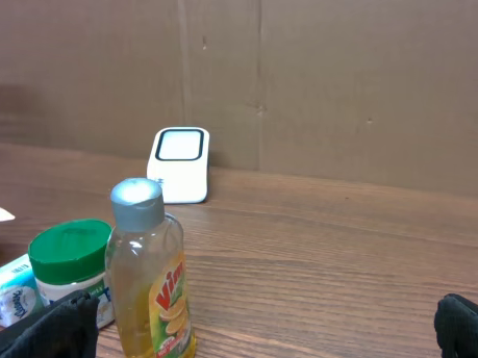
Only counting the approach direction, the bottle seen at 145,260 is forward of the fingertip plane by 0.103 m.
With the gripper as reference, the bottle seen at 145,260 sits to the left.
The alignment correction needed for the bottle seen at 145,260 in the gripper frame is 0.083 m left and 0.062 m down.
